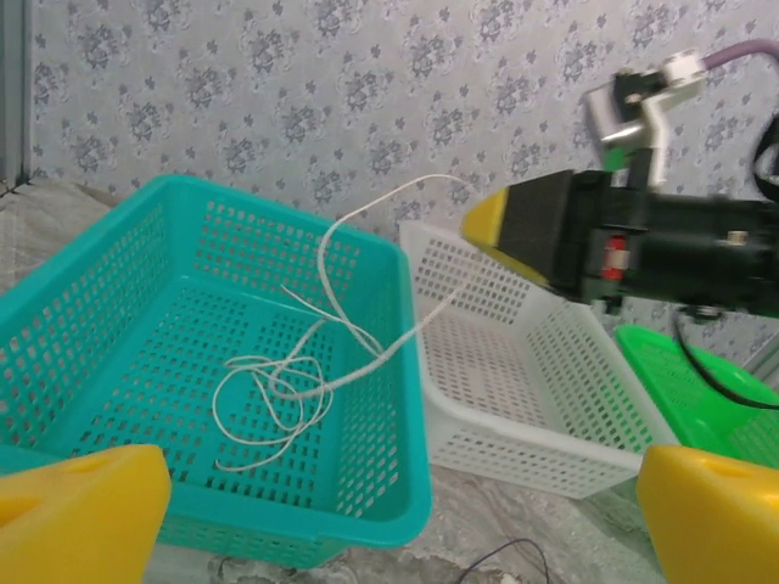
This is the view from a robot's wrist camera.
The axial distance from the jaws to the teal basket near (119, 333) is 27.3 centimetres.
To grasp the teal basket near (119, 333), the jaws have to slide left.
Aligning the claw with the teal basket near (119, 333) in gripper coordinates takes 23.6 centimetres left and 13.1 centimetres down.
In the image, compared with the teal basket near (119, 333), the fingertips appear lower.
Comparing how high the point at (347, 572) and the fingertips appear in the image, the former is lower.
